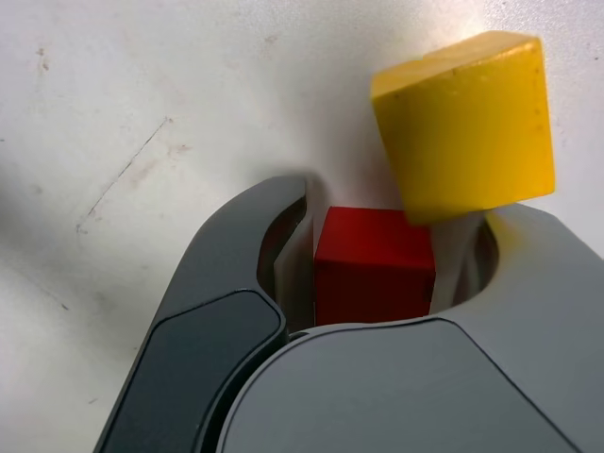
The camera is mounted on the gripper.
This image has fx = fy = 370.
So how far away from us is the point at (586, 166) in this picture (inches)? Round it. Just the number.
5
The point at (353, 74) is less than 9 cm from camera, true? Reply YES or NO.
NO
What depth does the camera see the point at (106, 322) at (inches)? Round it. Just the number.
9
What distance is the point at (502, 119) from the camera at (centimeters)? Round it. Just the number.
9
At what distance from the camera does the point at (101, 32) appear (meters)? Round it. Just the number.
0.13
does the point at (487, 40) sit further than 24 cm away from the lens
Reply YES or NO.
NO
